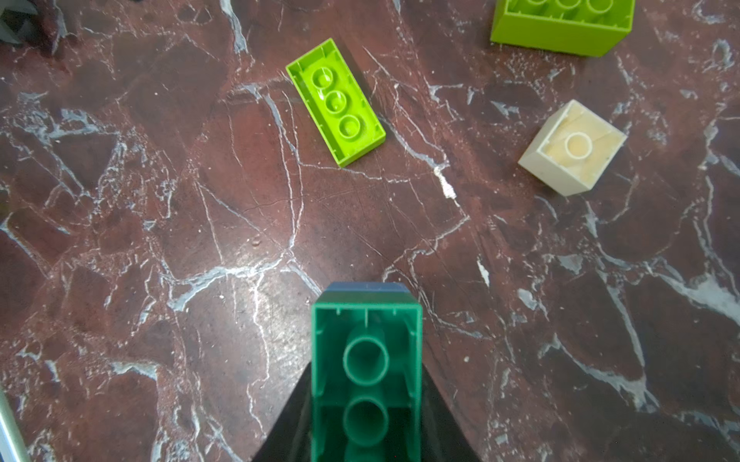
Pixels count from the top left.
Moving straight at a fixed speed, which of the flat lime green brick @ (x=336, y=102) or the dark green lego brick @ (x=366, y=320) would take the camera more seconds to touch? the flat lime green brick
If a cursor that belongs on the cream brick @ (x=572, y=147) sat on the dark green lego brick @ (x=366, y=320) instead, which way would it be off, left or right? left
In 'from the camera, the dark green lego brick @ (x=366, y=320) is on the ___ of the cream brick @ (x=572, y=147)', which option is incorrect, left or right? right
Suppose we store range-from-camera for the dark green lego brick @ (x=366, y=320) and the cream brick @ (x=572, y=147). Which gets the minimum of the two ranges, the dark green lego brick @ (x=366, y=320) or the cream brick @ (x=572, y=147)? the dark green lego brick
